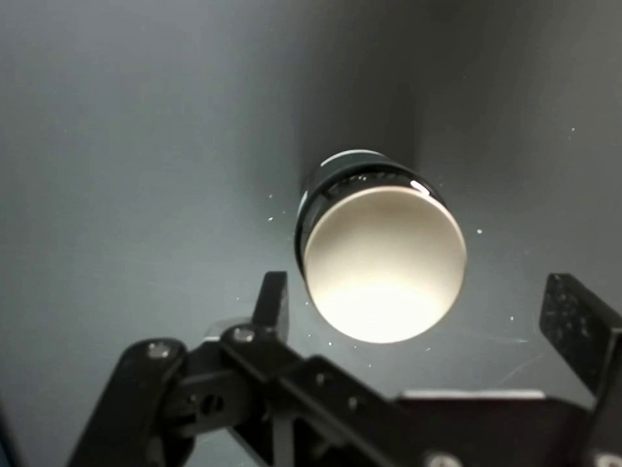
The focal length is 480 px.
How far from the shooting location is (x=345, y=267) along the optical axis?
0.15 meters

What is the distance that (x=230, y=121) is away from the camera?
10.12 inches

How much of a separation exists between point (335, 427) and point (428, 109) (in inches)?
8.25

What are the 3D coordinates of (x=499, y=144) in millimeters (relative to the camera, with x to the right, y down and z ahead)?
(104, -49, 259)

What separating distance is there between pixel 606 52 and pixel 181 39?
0.22 meters

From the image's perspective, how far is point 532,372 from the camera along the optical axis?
0.29 metres

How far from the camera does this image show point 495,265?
27.6cm

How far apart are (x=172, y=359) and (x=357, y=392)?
1.69 inches

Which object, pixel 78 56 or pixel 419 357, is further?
pixel 419 357

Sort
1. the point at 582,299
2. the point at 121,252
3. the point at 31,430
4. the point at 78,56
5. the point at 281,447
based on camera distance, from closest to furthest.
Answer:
the point at 281,447 < the point at 582,299 < the point at 78,56 < the point at 121,252 < the point at 31,430

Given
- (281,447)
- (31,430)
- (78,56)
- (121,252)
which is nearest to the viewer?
(281,447)

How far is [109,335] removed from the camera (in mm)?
289

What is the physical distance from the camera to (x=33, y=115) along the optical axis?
257 mm

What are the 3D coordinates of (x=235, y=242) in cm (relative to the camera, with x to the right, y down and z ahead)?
(-4.3, 0.5, 27.4)

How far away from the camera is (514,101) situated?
0.25 meters

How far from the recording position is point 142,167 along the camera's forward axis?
0.26 metres

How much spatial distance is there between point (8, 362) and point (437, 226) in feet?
0.91

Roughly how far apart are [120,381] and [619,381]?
0.10 meters

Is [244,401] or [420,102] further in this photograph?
[420,102]

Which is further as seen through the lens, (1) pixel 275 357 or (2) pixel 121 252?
(2) pixel 121 252

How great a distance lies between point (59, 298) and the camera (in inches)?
11.17

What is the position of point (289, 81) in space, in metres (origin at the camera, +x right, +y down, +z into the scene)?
(-0.011, -0.080, 0.251)

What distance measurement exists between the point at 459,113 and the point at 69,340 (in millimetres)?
262
